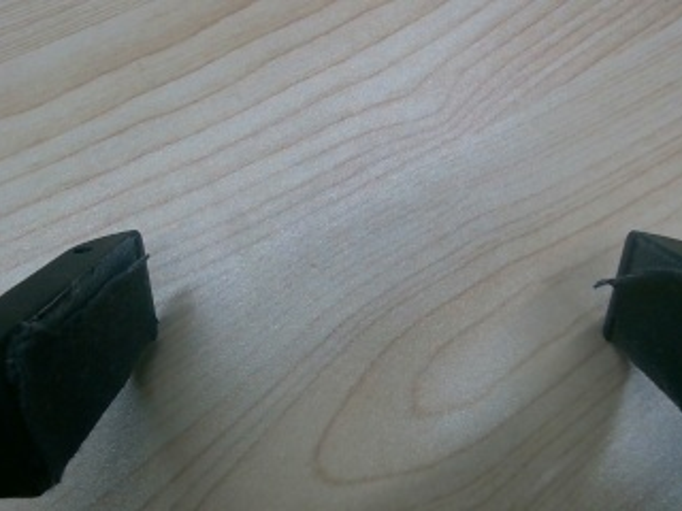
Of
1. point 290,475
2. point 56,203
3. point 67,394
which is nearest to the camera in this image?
point 67,394

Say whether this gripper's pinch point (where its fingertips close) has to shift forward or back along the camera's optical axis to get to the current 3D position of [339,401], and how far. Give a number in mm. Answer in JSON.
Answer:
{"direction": "back", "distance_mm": 19}

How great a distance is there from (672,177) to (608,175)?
0.052 feet

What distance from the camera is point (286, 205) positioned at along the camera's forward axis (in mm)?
110

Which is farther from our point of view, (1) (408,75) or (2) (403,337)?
(1) (408,75)

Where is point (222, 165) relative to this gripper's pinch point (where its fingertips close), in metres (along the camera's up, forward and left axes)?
(0.024, 0.003, 0.040)

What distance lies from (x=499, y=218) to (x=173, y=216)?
0.076 metres

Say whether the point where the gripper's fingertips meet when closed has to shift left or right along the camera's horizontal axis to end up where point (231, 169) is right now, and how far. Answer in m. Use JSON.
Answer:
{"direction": "left", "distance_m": 0.038}

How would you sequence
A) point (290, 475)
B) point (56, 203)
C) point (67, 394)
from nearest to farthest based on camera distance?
point (67, 394), point (290, 475), point (56, 203)

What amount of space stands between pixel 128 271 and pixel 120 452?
1.48 inches

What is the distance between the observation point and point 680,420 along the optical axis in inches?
3.57

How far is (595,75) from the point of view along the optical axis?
12.4 centimetres

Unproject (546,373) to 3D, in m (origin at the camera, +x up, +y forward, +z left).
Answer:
(-0.024, 0.094, -0.042)

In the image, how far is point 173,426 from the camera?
9.1 cm

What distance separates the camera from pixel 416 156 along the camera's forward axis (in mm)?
115

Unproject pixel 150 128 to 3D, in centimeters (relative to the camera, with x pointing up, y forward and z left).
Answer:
(3.2, 11.8, 4.9)

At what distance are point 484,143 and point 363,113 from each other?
3.2cm

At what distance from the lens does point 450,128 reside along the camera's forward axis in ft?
0.386

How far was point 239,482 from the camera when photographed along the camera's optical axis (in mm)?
87

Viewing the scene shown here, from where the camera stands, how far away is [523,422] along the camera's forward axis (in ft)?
0.298

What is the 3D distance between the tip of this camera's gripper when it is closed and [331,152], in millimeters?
31

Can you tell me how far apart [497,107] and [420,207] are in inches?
1.45

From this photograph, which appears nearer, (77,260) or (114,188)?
(77,260)

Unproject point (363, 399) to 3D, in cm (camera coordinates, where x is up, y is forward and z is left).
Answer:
(-2.9, 9.3, -0.5)

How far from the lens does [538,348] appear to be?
0.316 ft

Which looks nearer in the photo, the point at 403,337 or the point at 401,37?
the point at 403,337

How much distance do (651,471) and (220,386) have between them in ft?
0.280
